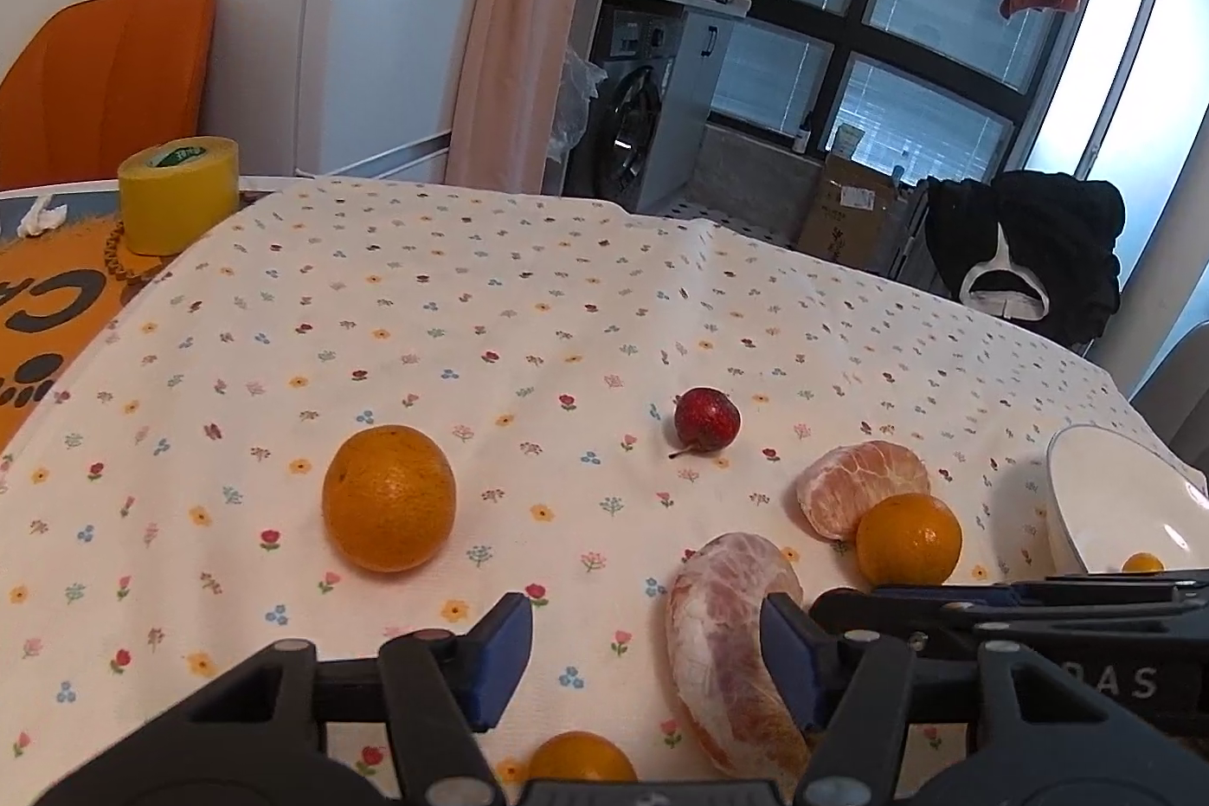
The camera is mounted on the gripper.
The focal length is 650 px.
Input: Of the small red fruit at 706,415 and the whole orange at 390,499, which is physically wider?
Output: the whole orange
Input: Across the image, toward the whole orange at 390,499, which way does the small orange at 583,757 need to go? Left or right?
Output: left
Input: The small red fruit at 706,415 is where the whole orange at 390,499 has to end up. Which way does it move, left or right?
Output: right
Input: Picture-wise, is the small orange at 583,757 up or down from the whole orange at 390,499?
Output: down
